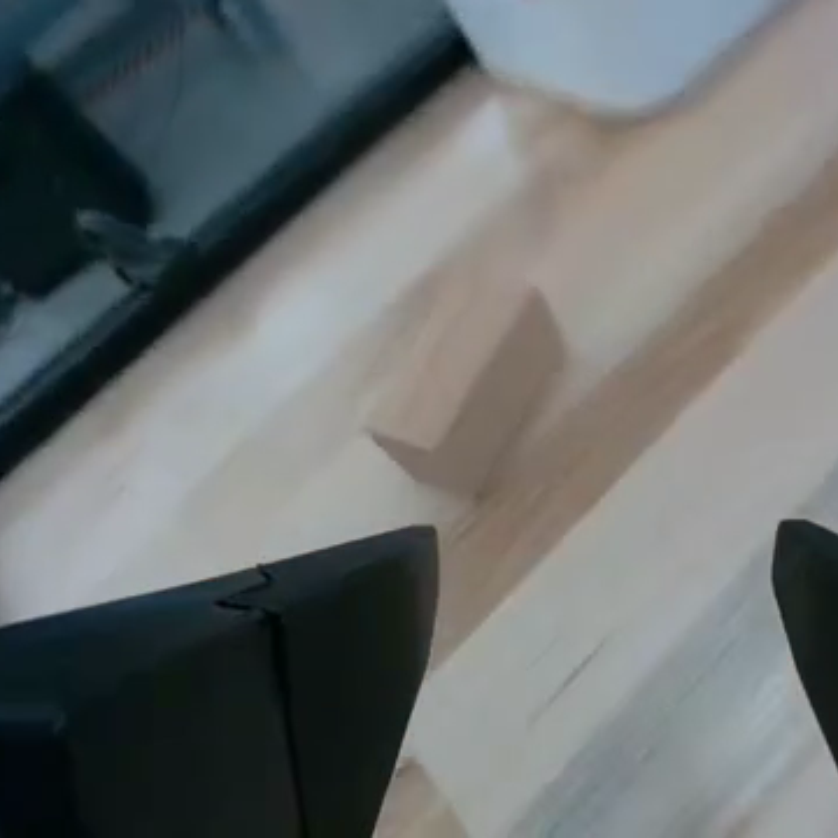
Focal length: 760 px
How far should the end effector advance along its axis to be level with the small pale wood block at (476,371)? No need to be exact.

Approximately 12 cm.

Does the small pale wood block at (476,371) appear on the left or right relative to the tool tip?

Going by the photo, left.

